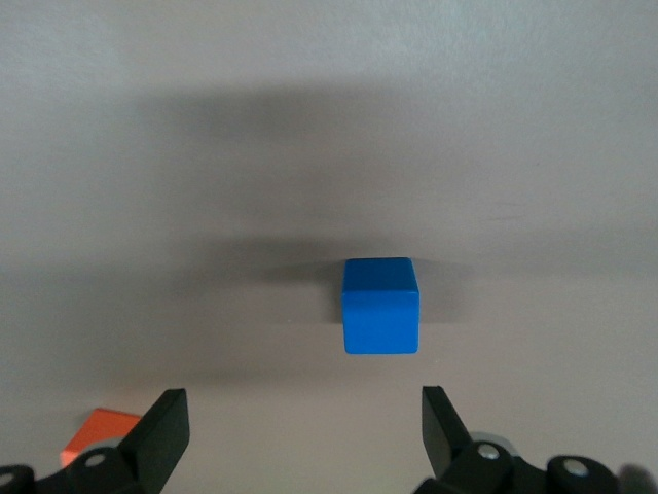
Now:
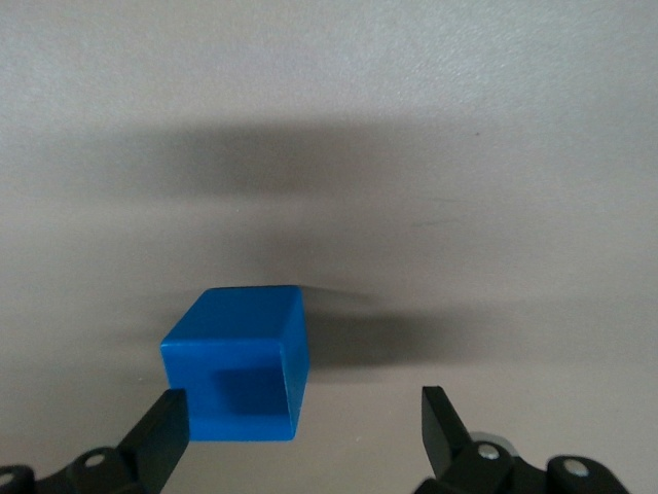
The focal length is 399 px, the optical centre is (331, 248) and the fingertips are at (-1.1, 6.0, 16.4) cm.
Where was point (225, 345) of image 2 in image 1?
[383, 293]
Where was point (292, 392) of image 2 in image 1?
[418, 324]
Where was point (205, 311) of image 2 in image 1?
[358, 273]
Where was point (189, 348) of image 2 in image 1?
[360, 295]
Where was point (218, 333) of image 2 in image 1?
[376, 287]
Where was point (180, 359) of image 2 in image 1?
[354, 302]
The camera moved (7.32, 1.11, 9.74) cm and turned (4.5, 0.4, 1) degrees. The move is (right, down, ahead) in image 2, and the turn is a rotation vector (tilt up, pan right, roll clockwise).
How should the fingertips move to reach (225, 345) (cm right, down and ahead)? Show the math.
Match in image 1: (383, 293)
Lens distortion: small
Without the rotation = (383, 293) rotated by (-4.5, -0.4, -1) degrees = (382, 324)
Shift in x = 382 - 225 = 157 px
Pixels from centre = 382 - 331 = 51 px
Depth = (focal length * move right - pixels from centre * move ahead) / shift = (399 * 7.32 - 51 * 9.74) / 157 = (2920.68 - 496.74) / 157 = 2423.94 / 157 = 15.4 cm
Right of the camera = (x - centre x) * depth / focal length = (225 - 331) * 15.4 / 399 = -4.1 cm
Down from the camera = (y - centre y) * depth / focal length = (345 - 248) * 15.4 / 399 = 3.7 cm
Offset = (right, down, depth) - fingertips = (-4.1, 3.7, 15.4) - (-1.1, 6.0, 16.4) = (-3.0, -2.3, -1.0) cm
If I closed now, would that point be between the fingertips? no
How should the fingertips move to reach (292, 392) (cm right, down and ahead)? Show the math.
Match in image 1: (418, 324)
Lens distortion: small
Without the rotation = (418, 324) rotated by (-4.5, -0.4, -1) degrees = (418, 355)
Shift in x = 418 - 292 = 126 px
Pixels from centre = 418 - 331 = 87 px
Depth = (focal length * move right - pixels from centre * move ahead) / shift = (399 * 7.32 - 87 * 9.74) / 126 = (2920.68 - 847.38) / 126 = 2073.3 / 126 = 16.5 cm
Right of the camera = (x - centre x) * depth / focal length = (292 - 331) * 16.5 / 399 = -1.6 cm
Down from the camera = (y - centre y) * depth / focal length = (392 - 248) * 16.5 / 399 = 6.0 cm
Offset = (right, down, depth) - fingertips = (-1.6, 6.0, 16.5) - (-1.1, 6.0, 16.4) = (-0.5, 0.0, 0.1) cm
If I closed now, would that point be between the fingertips? yes
